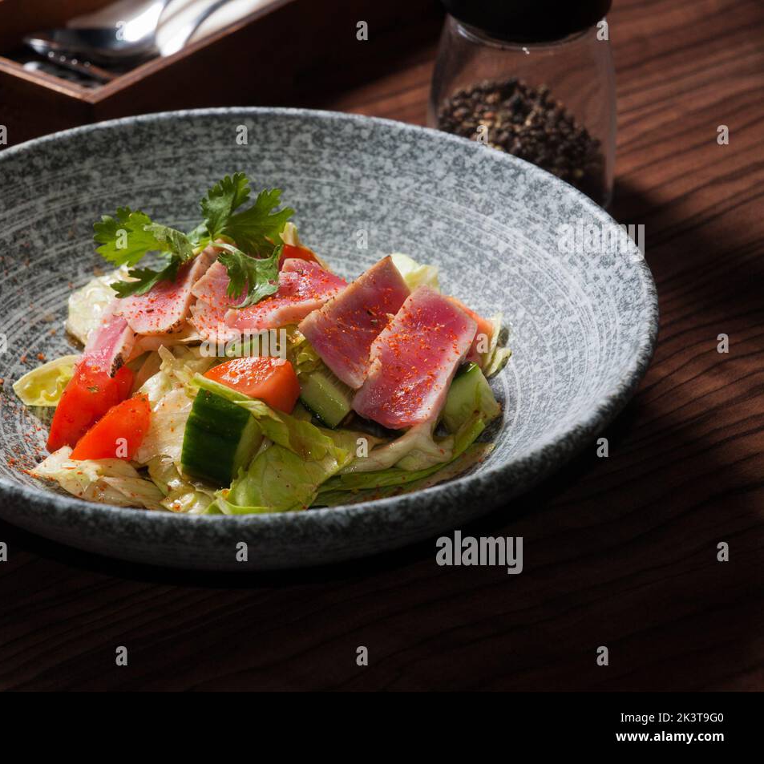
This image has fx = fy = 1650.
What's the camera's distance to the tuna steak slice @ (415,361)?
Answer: 0.487 meters
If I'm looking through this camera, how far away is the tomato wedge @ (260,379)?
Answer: 0.474 meters
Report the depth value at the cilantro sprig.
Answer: 0.528 meters
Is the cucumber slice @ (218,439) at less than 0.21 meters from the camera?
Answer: nope
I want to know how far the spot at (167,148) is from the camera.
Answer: 0.566 meters
